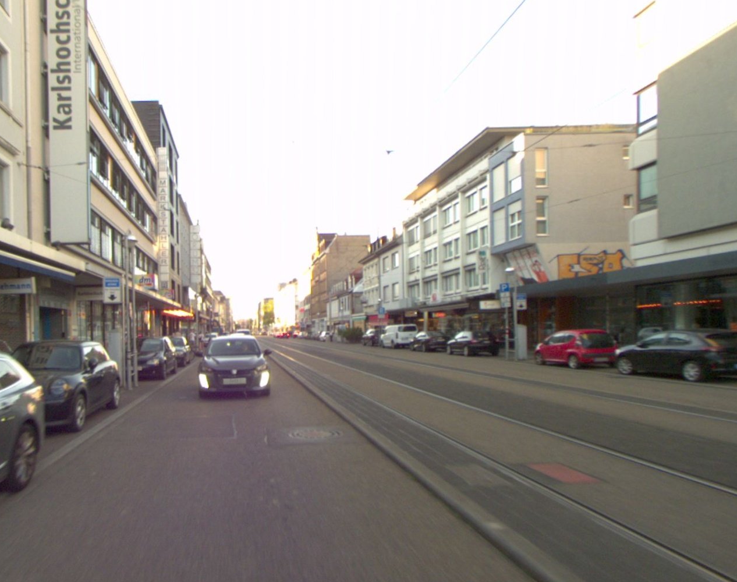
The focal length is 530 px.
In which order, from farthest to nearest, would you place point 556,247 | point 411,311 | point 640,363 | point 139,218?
point 411,311
point 556,247
point 139,218
point 640,363

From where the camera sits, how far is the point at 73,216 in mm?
16057

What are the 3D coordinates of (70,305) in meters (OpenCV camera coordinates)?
(-11.25, 0.48, 18.00)

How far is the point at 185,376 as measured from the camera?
19.0 m

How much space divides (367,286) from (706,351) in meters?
55.3

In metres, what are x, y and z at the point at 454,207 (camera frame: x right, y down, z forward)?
(5.95, -6.36, 45.27)

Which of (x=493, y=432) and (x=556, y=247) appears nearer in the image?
(x=493, y=432)

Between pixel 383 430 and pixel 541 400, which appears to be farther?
pixel 541 400

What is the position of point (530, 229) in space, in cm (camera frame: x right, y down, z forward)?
(855, -339, 3411)

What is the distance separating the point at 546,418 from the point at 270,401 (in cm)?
564

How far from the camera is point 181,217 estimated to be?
56657 millimetres

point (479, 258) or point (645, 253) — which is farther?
point (479, 258)

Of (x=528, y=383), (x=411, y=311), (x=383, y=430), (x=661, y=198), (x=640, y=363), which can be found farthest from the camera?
(x=411, y=311)

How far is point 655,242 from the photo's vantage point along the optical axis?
82.6 ft

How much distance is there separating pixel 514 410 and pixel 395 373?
7980 mm

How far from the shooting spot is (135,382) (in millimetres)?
13961

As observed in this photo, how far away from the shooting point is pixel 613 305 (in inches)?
1233

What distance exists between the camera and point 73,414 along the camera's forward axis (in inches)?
282

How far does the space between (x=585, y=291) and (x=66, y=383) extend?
25.3 meters

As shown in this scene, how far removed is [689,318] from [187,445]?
21.9 m

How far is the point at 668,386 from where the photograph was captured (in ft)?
56.5

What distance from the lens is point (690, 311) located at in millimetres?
23988

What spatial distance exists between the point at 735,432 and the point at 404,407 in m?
4.81
